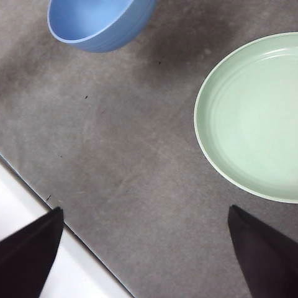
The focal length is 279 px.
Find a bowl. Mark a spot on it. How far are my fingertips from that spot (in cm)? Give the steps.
Where the fingertips would meet: pixel (148, 215), depth ≈ 12.3 cm
Bowl: pixel (98, 22), depth ≈ 36.1 cm
Forward = object depth − fingertip depth = 36.1 − 12.3 = 23.8 cm
Right of the fingertips ≈ -6.3 cm
Down from the fingertips ≈ -19.2 cm
Distance = √(forward² + right² + down²) = √(23.8² + (-6.3)² + (-19.2)²) = 31.2 cm
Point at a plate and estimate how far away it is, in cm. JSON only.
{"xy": [277, 115], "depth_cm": 32.1}
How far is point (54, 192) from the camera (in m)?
0.38
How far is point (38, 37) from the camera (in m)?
0.52
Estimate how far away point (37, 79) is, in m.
0.48
